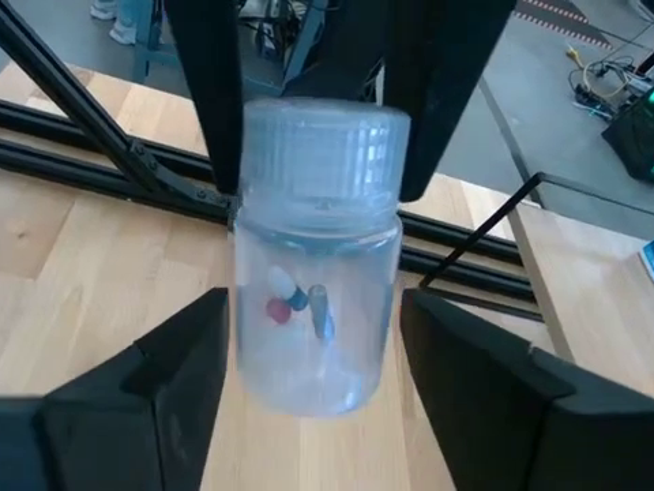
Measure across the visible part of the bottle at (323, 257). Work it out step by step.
Real size ~ 3.2 cm
Edge pixels: (236, 252), (397, 263)
Size in the image = sqrt((397 - 236)**2 + (263 - 252)**2) = 161 px
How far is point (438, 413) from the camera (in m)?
0.088
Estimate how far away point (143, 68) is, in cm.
168.0
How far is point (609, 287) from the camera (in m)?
0.342
